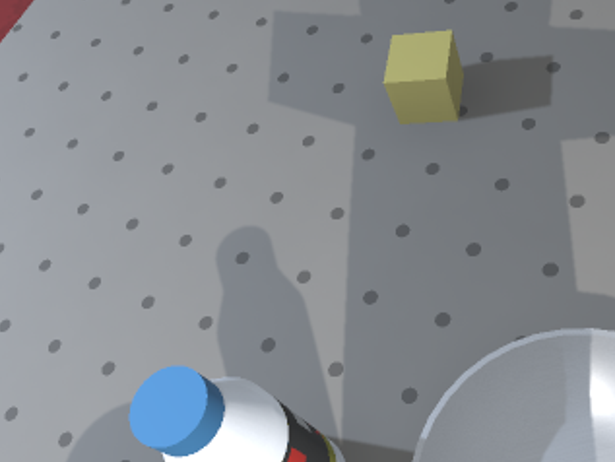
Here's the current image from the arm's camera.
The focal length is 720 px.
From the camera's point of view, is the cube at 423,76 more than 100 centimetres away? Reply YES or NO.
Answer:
NO
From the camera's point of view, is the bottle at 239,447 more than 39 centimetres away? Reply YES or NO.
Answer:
NO
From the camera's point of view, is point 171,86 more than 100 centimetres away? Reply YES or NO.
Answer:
NO
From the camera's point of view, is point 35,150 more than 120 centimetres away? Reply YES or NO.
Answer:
NO
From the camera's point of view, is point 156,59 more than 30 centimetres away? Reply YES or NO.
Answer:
YES
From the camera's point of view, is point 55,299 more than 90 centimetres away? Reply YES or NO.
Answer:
NO
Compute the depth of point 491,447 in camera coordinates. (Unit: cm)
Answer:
32.0
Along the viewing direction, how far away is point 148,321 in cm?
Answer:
44.5
